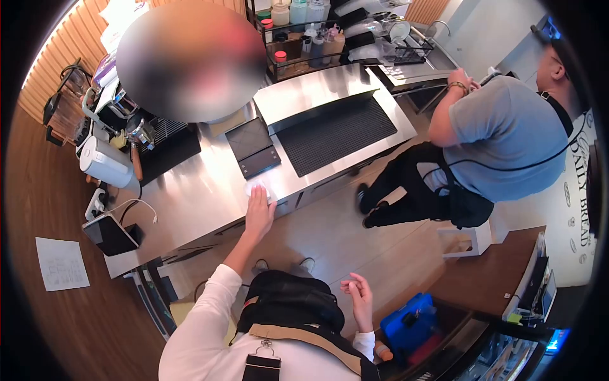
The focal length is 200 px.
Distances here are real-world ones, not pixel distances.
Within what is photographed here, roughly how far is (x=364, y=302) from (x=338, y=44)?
881mm

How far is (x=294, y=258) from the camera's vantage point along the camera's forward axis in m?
1.263

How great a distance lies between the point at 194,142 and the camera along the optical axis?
61.2 cm

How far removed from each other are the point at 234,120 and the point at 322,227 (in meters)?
0.887

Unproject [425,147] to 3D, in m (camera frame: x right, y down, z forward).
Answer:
(0.511, -0.175, 0.694)

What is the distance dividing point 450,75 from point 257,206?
0.824m

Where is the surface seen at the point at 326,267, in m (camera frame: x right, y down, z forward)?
(0.157, 0.547, 1.275)

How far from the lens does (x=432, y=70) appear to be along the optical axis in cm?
85.1

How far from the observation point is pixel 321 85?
3.500 ft

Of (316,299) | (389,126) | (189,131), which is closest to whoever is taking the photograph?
(316,299)

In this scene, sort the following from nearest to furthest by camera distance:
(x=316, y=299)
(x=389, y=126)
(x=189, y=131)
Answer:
1. (x=316, y=299)
2. (x=189, y=131)
3. (x=389, y=126)

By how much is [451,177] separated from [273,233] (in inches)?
42.83

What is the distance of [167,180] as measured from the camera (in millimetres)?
863

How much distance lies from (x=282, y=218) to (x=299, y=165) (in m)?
0.722

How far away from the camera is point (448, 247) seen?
4.440 feet

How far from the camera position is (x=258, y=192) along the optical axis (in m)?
0.589

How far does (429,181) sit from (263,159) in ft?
1.882

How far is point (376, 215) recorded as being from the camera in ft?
4.319

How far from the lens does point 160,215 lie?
0.877 m

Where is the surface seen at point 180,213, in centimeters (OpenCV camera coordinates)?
(-69.0, 13.5, 92.9)

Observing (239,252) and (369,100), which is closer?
(239,252)

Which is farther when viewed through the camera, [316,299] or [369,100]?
[369,100]
